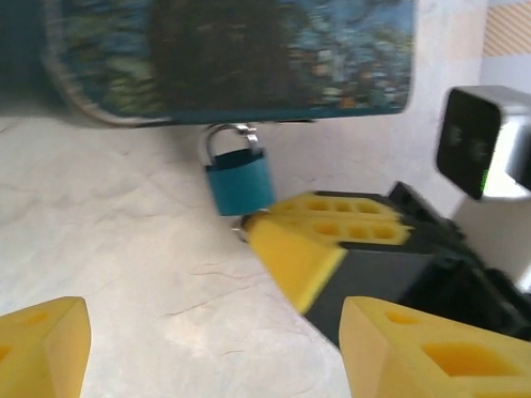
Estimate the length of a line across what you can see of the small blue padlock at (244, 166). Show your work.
Actual span ~ 2.3 cm
Edge pixels: (207, 175), (266, 162)
Span in pixels = sqrt((266 - 207)**2 + (175 - 162)**2) = 60 px
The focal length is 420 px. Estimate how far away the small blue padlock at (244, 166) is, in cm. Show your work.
Depth = focal length * actual span / span in pixels = 420 * 2.3 / 60 = 16.1 cm
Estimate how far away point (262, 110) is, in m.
0.110
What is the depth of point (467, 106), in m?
0.175
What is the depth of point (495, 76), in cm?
67.5
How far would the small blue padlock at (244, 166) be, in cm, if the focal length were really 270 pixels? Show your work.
Depth = focal length * actual span / span in pixels = 270 * 2.3 / 60 = 10.3 cm
